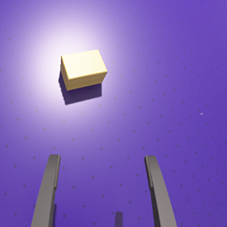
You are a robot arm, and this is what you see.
State the lateral offset of the block with respect to the gripper tips. [mm] Reply in plain English.
Close to 19 millimetres to the left.
depth of the block
[mm] Reply in plain English.
I'd say 194 millimetres.
